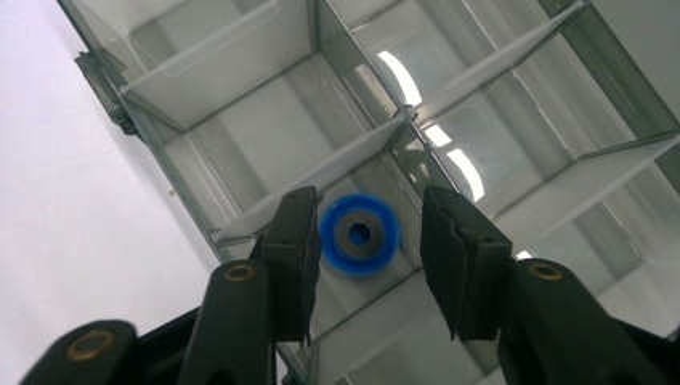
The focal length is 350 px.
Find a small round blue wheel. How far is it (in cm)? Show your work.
Pixel: (360, 225)
Edge pixels: (359, 194), (359, 275)
Size in the image = 275 − 194 = 81 px
True size ≈ 2.7 cm
Distance = focal length × true size / size in the image = 350 × 2.7 / 81 = 11.7 cm
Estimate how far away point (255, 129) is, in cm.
13.7
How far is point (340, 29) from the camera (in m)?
0.102
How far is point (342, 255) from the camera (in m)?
0.118
